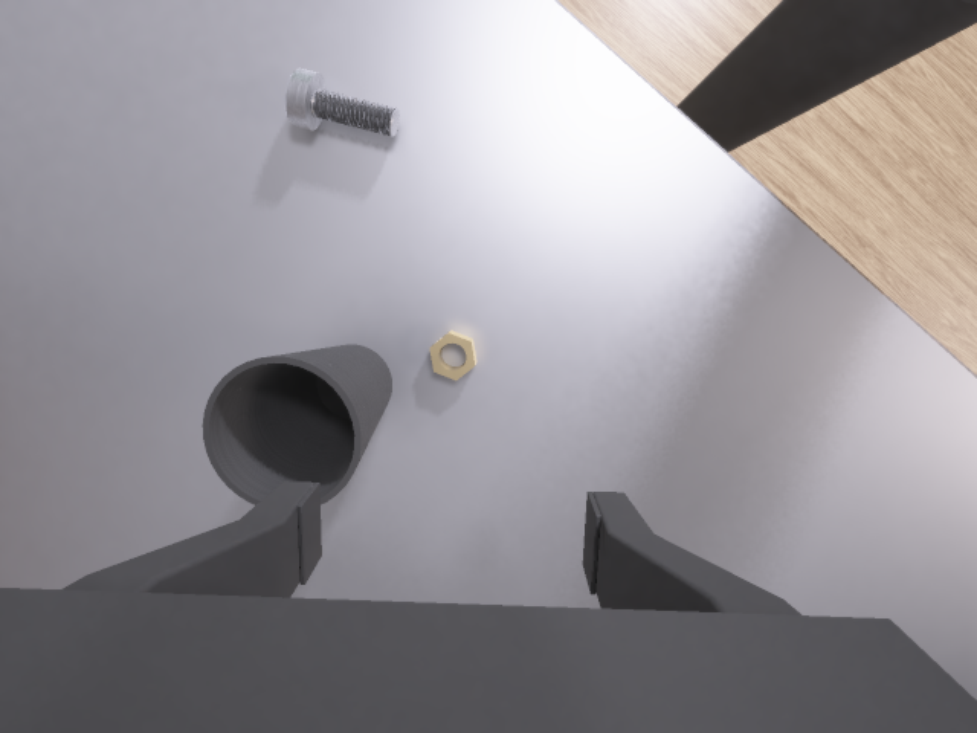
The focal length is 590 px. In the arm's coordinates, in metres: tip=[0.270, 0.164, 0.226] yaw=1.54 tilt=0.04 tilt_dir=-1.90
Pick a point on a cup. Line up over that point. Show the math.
Cup: pixel (295, 419)
Spot straight below the gripper: (493, 370)
Error right in the image: about -0.111 m
Error up in the image: about -0.024 m
Image right, in the arm's axes = (cos(yaw), sin(yaw)) = (cos(1.54), sin(1.54)) = (0.031, 1.000)
Image up, in the arm's axes = (-sin(yaw), cos(yaw)) = (-1.000, 0.031)
Move = error right * image right + error up * image up = -0.111 * (0.031, 1.000) + (-0.024) * (-1.000, 0.031) = (0.021, -0.112) m
New position = tip + move = (0.270, 0.164) + (0.021, -0.112) = (0.291, 0.052) m
Length of the move = sqrt(0.021^2 + (-0.112)^2) = 0.114 m
Lined up before moving (within 0.02 m)? 0.114 >= 0.02, so no
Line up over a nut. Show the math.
Nut: pixel (446, 368)
Spot straight below the gripper: (493, 370)
Error right in the image: about -0.028 m
Error up in the image: about 0.003 m
Image right, in the arm's axes = (cos(yaw), sin(yaw)) = (cos(1.54), sin(1.54)) = (0.031, 1.000)
Image up, in the arm's axes = (-sin(yaw), cos(yaw)) = (-1.000, 0.031)
Move = error right * image right + error up * image up = -0.028 * (0.031, 1.000) + 0.003 * (-1.000, 0.031) = (-0.004, -0.028) m
New position = tip + move = (0.270, 0.164) + (-0.004, -0.028) = (0.266, 0.136) m
Length of the move = sqrt((-0.004)^2 + (-0.028)^2) = 0.028 m
Lined up before moving (within 0.02 m)? 0.028 >= 0.02, so no
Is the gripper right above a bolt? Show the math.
Bolt: pixel (321, 104)
Spot straight below the gripper: (493, 370)
Error right in the image: about -0.099 m
Error up in the image: about 0.150 m
Image right, in the arm's axes = (cos(yaw), sin(yaw)) = (cos(1.54), sin(1.54)) = (0.031, 1.000)
Image up, in the arm's axes = (-sin(yaw), cos(yaw)) = (-1.000, 0.031)
Move = error right * image right + error up * image up = -0.099 * (0.031, 1.000) + 0.150 * (-1.000, 0.031) = (-0.153, -0.094) m
New position = tip + move = (0.270, 0.164) + (-0.153, -0.094) = (0.117, 0.070) m
Length of the move = sqrt((-0.153)^2 + (-0.094)^2) = 0.180 m
Lined up (within 0.02 m)? 0.180 >= 0.02, so no
